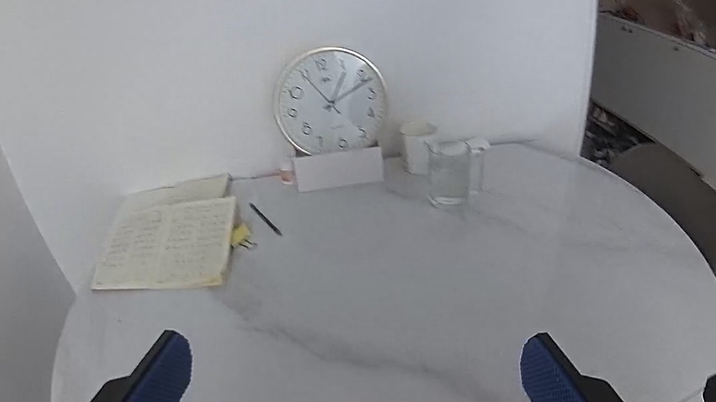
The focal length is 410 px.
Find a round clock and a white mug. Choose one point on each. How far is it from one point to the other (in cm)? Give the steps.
Round clock: at (331, 100), depth ≈ 87.6 cm
White mug: at (416, 133), depth ≈ 90.2 cm
Gap across the image ≈ 20.3 cm
Depth gap = 90.2 − 87.6 = 2.6 cm
Distance = √(gap across the image² + depth gap²) = √(20.3² + 2.6²) = 20.5 cm
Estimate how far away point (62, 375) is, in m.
0.525
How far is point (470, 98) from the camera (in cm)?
96.5
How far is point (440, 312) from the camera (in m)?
0.599
